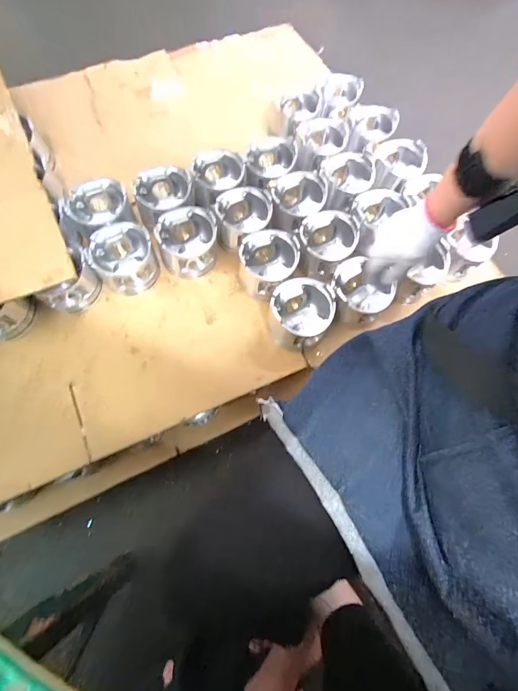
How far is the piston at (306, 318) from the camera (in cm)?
62.6
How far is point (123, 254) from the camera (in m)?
0.592
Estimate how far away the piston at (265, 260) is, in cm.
66.2
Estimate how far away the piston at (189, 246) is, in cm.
66.9
